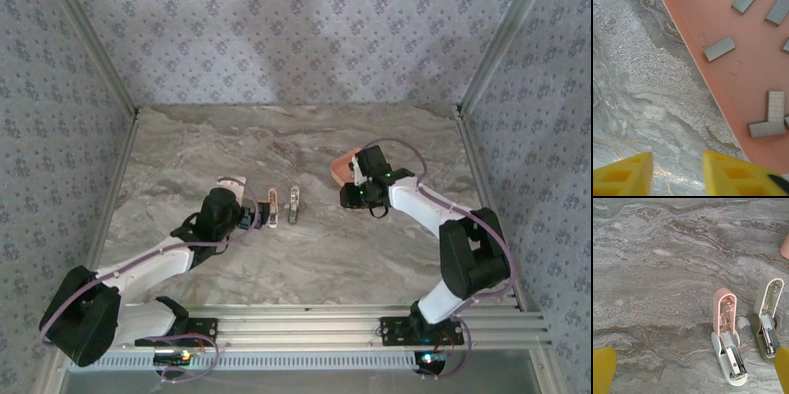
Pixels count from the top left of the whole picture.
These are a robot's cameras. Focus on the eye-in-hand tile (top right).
In the wrist camera frame, the gripper points at the salmon tray at (757, 69) by going up.
In gripper coordinates, the offset from the fingertips to the staples at (719, 48) is 37 millimetres to the right, 52 millimetres up and 76 millimetres forward.
The lateral move that lines the hand up with the salmon tray at (757, 69) is 70 millimetres to the right.
The forward offset of the salmon tray at (757, 69) from the gripper's fingertips along the gripper's axis is 65 millimetres.
